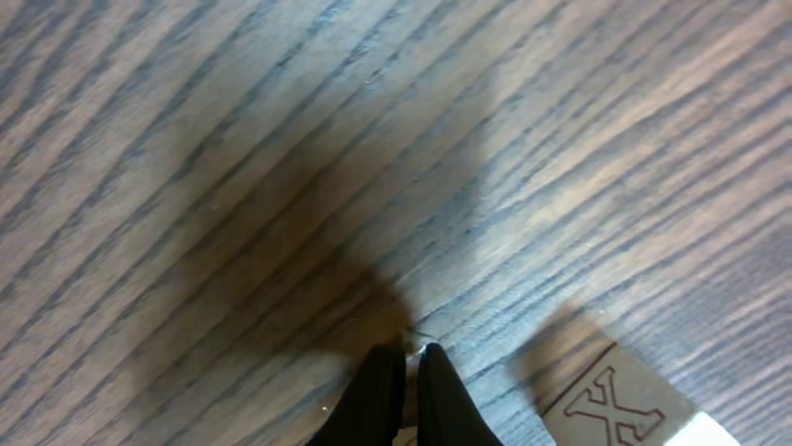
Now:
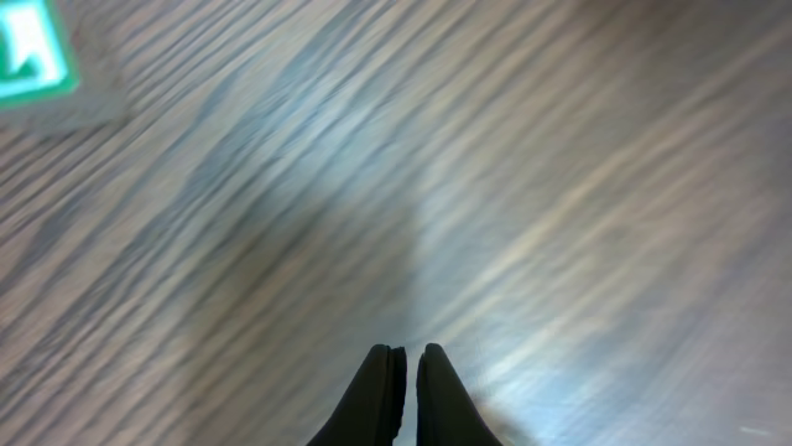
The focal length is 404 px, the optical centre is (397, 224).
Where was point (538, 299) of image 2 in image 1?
[709, 159]
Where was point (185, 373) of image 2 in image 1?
[144, 231]
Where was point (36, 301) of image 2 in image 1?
out of view
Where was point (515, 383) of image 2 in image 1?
[648, 286]
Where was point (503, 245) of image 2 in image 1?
[669, 62]
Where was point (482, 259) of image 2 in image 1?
[631, 83]
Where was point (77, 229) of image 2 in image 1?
out of view
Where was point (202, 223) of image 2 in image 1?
out of view
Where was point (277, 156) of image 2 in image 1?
out of view
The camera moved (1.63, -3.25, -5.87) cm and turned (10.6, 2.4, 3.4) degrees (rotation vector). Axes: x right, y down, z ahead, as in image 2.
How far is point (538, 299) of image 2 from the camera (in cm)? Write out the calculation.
Same point in image 1: (709, 159)
Lens distortion: small
Corrected for the turn = (709, 159) rotated by (-10.6, -2.4, -3.4) degrees = (676, 218)
Parallax in x = 676 - 538 = 138 px
Pixels from centre = 676 - 397 = 279 px
Depth = (focal length · move right - pixels from centre · move ahead) / parallax = (404 · 1.63 - 279 · (-5.87)) / 138 = (658.52 - (-1637.73)) / 138 = 2296.25 / 138 = 16.6 cm
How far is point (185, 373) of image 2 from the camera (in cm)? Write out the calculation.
Same point in image 1: (144, 231)
Lens distortion: small
Corrected for the turn = (144, 231) rotated by (-10.6, -2.4, -3.4) degrees = (116, 325)
Parallax in x = 116 - 185 = -69 px
Pixels from centre = 116 - 397 = -281 px
Depth = (focal length · move right - pixels from centre · move ahead) / parallax = (404 · 1.63 - (-281) · (-5.87)) / (-69) = (658.52 - 1649.47) / (-69) = -990.95 / (-69) = 14.4 cm
